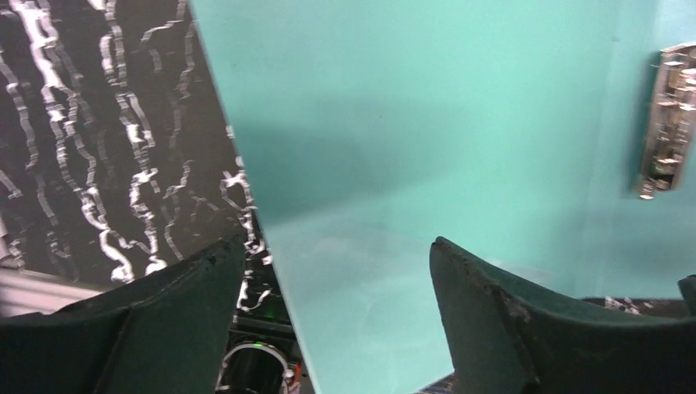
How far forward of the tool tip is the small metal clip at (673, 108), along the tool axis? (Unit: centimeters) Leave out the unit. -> 10.8
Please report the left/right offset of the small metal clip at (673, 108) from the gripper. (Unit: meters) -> right 0.217
